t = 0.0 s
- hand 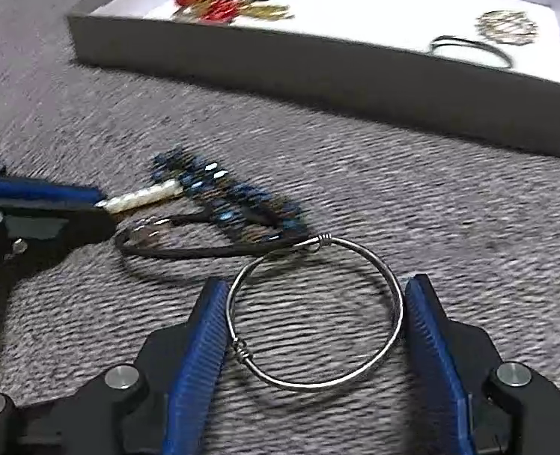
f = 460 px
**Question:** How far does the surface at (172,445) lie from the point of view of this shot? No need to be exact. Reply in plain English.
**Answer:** Close to 3in.

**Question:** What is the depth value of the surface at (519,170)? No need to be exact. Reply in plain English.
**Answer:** It's 6in away.

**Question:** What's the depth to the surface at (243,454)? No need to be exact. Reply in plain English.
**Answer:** Around 4in.

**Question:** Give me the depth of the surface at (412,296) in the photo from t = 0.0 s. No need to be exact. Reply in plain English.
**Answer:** Its depth is about 5in.

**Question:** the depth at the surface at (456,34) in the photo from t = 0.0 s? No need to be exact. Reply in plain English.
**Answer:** Somewhere near 10in.

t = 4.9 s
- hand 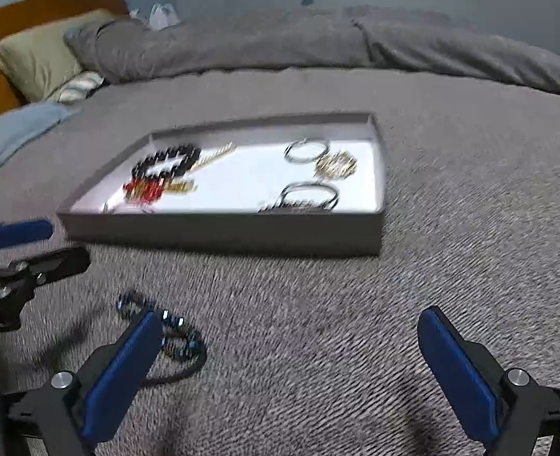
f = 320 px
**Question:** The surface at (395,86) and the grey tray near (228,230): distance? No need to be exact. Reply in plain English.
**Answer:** The distance is about 19in.

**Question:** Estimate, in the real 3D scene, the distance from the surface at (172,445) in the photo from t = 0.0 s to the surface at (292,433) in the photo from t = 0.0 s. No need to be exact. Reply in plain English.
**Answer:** Best guess: 2in.

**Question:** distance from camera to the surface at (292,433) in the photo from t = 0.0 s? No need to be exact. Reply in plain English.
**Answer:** It's about 4in away.

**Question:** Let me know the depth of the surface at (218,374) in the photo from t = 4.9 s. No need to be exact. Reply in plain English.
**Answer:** 6in.

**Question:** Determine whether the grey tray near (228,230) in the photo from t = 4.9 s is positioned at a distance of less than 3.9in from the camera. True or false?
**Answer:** False

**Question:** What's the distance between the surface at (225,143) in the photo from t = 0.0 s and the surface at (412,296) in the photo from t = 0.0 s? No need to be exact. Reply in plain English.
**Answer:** approx 4in

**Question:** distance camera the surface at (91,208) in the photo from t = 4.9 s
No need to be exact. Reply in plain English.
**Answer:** Roughly 12in.

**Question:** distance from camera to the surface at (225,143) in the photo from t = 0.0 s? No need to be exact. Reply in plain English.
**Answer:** Its depth is about 8in.

